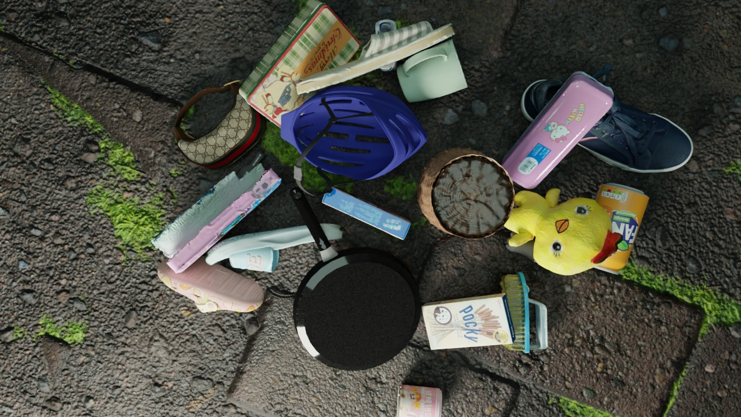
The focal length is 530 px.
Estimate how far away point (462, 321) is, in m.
0.903
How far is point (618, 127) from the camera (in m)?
0.805
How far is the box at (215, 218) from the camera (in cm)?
90.1
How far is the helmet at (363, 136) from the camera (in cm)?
85.0
